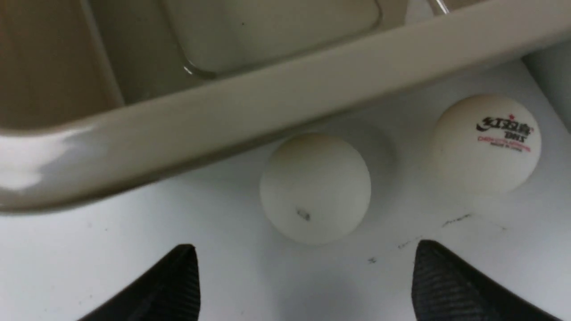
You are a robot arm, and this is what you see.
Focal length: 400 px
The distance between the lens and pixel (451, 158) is 15.9 centimeters.
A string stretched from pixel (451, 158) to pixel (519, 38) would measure 6.9 centimeters.
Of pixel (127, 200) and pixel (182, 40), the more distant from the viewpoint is pixel (182, 40).
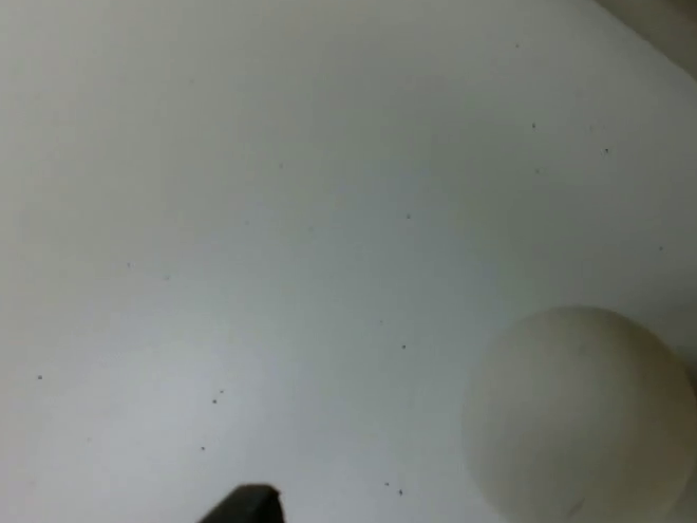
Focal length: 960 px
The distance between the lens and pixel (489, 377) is 16.0 centimeters.
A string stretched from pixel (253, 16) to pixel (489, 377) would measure 12.3 centimeters.
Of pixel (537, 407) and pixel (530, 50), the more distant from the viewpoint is pixel (530, 50).
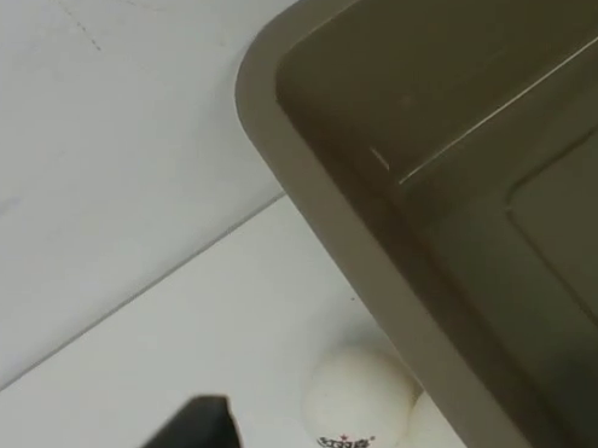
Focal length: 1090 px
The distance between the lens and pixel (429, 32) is 38.7 centimeters.
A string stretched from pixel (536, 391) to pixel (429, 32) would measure 13.4 centimeters.
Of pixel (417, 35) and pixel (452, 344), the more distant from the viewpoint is pixel (417, 35).
